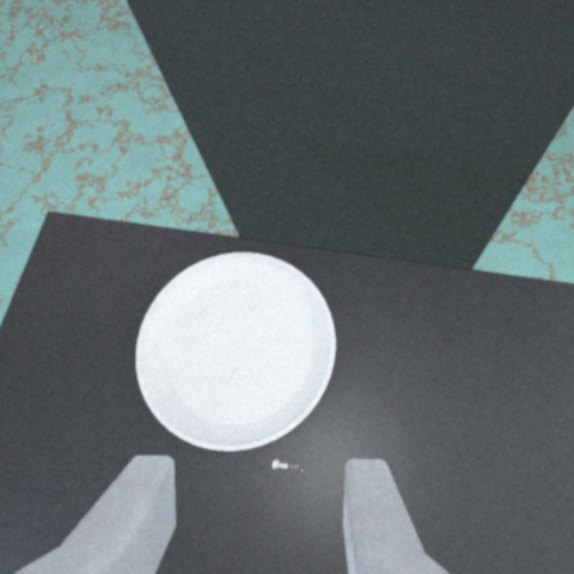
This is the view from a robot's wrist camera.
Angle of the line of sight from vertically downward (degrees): 22
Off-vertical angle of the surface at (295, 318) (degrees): 90
